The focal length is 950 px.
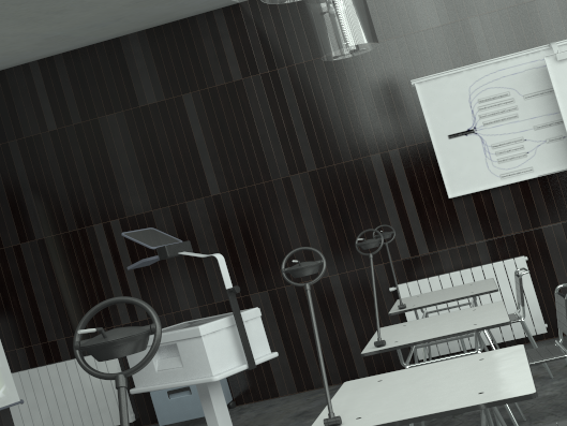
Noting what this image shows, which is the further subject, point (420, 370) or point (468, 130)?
point (468, 130)

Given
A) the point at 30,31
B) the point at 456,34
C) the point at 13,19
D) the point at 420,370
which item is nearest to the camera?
the point at 420,370

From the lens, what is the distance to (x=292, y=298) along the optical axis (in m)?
7.87

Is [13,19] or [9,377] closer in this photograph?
[13,19]

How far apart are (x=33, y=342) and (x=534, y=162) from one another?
4500mm

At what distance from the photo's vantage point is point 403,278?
7.69m

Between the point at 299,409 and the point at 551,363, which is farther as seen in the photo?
the point at 299,409

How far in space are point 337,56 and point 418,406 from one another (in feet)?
11.1

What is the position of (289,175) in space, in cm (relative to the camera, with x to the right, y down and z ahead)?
(6, -31, 785)

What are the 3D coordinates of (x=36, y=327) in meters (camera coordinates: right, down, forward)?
(-2.13, 0.99, 8.32)

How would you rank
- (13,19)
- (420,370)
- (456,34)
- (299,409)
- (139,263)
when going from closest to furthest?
(420,370)
(139,263)
(13,19)
(299,409)
(456,34)

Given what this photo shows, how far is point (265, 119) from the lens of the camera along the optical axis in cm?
789

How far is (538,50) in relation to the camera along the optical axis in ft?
24.4

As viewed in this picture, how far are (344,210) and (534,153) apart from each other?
62.3 inches

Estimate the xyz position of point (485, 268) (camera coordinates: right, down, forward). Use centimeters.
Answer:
(160, 44, 748)

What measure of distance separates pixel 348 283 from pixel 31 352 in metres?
2.84

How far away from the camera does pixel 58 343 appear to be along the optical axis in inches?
326

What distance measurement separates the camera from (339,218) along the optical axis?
778cm

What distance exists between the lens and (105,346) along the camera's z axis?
1489mm

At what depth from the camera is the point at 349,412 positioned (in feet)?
9.92

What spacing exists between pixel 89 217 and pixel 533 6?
4.07 metres

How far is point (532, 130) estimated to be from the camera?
7444 mm

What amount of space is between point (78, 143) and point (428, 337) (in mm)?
4705
